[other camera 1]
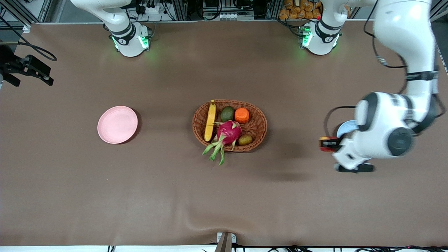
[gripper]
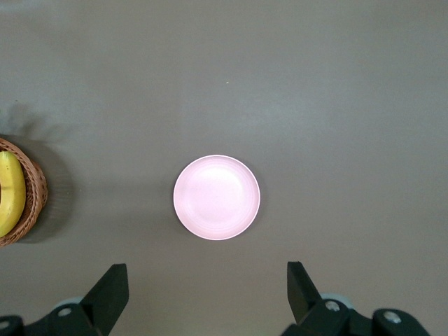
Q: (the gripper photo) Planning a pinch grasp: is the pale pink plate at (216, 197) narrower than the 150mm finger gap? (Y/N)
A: N.
